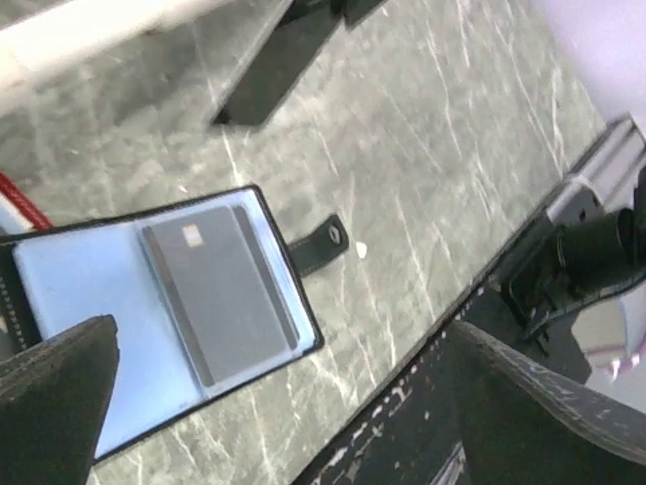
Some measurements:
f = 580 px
I need the length of the grey credit card at pixel column 204, row 253. Tell me briefly. Somewhere around 0.085 m.
How far back from the lens is the grey credit card at pixel column 204, row 253? Tell me briefly. Its depth is about 0.303 m.
